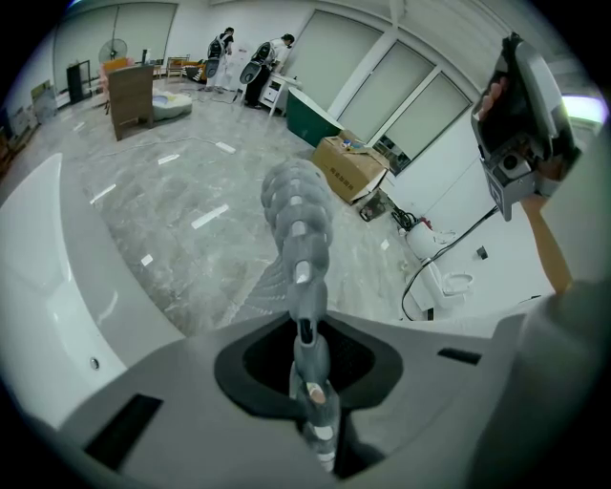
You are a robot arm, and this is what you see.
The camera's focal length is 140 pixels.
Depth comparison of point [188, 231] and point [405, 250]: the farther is point [405, 250].
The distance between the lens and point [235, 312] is 0.7m.
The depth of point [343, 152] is 1.5m.
